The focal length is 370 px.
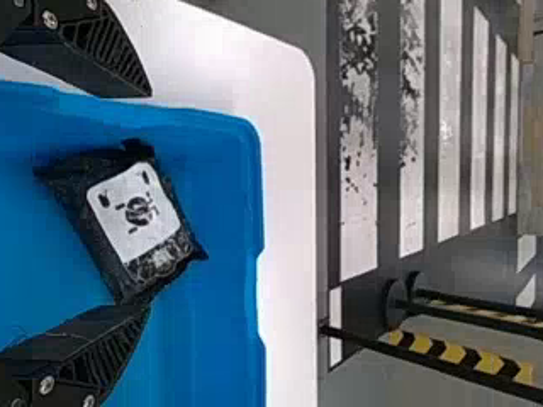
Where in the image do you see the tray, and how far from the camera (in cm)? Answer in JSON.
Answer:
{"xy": [221, 185], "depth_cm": 33.5}

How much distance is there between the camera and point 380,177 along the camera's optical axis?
224.6cm

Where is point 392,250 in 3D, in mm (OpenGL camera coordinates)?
(804, -308, -2401)

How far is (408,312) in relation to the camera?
2.579 metres

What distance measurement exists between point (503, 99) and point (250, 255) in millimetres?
5307

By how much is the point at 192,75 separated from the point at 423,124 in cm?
267.2

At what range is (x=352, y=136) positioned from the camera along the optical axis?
1980mm

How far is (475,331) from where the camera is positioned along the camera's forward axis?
231.2 cm

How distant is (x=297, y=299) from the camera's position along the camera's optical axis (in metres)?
0.492

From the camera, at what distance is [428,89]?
9.010 ft

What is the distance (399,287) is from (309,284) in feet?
6.984

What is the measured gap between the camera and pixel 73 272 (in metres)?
0.294

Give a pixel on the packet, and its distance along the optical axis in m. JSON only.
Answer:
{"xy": [77, 192], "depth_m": 0.259}

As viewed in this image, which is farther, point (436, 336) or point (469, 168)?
point (469, 168)

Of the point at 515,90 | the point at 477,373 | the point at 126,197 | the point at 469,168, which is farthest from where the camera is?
the point at 515,90

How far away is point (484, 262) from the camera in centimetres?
413.4

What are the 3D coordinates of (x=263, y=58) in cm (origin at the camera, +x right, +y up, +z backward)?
(-0.9, 17.4, -43.7)

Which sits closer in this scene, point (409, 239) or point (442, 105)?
point (409, 239)

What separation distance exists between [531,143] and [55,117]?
290.43 inches
